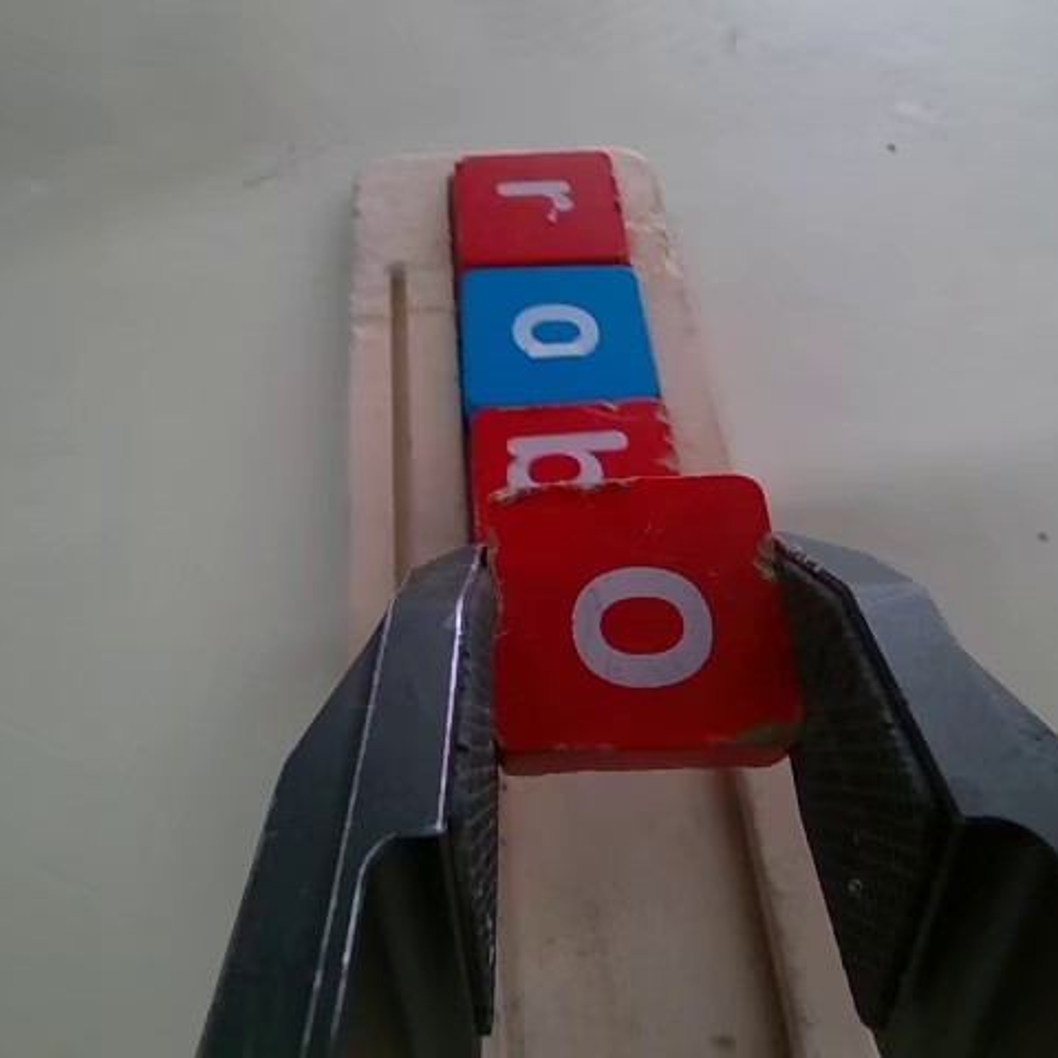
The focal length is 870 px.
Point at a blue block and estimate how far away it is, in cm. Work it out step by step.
Location: (552, 336)
Edge pixels: (460, 344), (645, 326)
Apparent span = √((645 − 460)² + (344 − 326)²) = 186 px
Physical span ≈ 3.2 cm
Depth = focal length × physical span / apparent span = 870 × 3.2 / 186 = 15.0 cm
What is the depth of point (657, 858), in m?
0.11
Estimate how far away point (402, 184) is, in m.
0.17
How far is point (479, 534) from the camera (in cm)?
12.3
